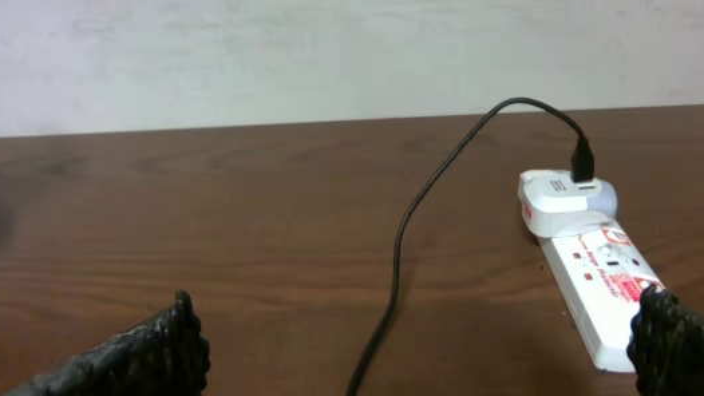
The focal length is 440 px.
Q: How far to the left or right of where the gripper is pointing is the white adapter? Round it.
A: right: 5 inches
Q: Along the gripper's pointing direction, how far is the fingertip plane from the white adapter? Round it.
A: 7 inches
